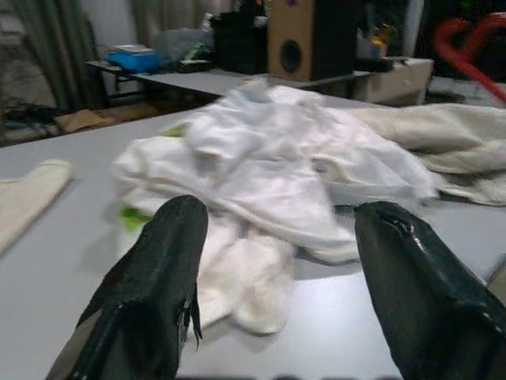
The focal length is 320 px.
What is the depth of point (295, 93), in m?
0.467
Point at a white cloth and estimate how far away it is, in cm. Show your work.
Location: (269, 157)
Opposite edges: (199, 110), (328, 261)
Span in pixels = sqrt((328 - 199)^2 + (261 - 110)^2) = 199 px
Actual span ≈ 20.6 cm
Distance = focal length * actual span / span in pixels = 320 * 20.6 / 199 = 33.1 cm
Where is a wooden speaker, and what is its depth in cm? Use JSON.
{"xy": [311, 32], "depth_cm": 103.6}
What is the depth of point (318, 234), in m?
0.295
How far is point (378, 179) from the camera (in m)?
0.348
